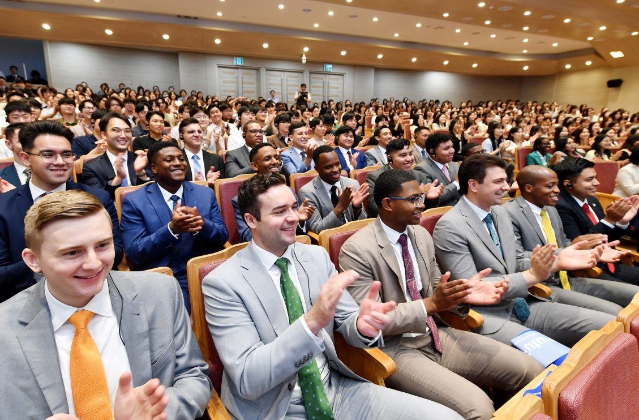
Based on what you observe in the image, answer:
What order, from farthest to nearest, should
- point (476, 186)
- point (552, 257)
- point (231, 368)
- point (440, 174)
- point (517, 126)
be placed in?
point (517, 126) → point (440, 174) → point (476, 186) → point (552, 257) → point (231, 368)

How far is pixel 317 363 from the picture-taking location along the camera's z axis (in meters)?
1.36

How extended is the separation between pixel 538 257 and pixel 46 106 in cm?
920

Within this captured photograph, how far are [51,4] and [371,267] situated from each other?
11182mm

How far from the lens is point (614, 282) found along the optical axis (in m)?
2.35

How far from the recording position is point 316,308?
110 centimetres

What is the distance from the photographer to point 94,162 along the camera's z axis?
2946mm

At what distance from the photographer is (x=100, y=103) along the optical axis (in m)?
6.94

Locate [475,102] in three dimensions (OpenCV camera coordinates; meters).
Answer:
(8.36, -5.80, 19.54)

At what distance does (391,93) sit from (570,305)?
16.7 metres

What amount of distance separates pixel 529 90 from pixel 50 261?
2330cm

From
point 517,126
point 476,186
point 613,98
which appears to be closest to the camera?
point 476,186

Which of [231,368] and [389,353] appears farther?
[389,353]

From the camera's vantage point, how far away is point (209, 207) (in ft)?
7.58

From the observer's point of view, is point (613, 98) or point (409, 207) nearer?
point (409, 207)

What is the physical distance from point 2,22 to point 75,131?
7904mm

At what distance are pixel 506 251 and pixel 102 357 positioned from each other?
2.04 m

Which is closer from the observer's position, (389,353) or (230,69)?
(389,353)

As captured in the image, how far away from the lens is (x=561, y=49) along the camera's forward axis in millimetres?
15163

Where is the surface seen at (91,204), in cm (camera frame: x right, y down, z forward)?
(-63, -1, 99)

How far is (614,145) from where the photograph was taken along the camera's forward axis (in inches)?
278

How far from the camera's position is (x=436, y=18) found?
9817 mm

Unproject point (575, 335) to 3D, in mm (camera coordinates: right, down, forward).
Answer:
(1341, 659, 1919)
